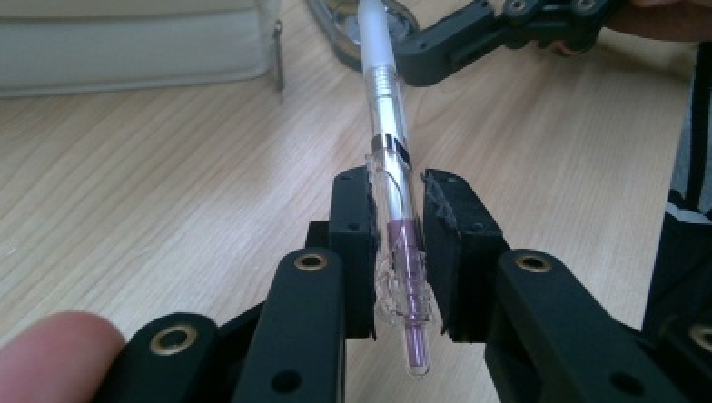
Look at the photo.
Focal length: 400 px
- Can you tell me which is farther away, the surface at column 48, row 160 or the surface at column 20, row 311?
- When the surface at column 48, row 160 and the surface at column 20, row 311 are compared by camera distance, the farther is the surface at column 48, row 160.
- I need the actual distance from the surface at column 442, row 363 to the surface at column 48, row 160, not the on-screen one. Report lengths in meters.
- Between the surface at column 442, row 363 and the surface at column 48, row 160, the distance is 0.178 metres.
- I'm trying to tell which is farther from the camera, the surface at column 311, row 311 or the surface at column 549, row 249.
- Of the surface at column 311, row 311 and the surface at column 549, row 249, the one farther from the camera is the surface at column 549, row 249.
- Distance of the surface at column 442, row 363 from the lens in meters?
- From the viewpoint of this photo, the surface at column 442, row 363 is 0.148 metres away.
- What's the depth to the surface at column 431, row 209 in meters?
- The distance from the camera to the surface at column 431, row 209 is 0.091 metres.
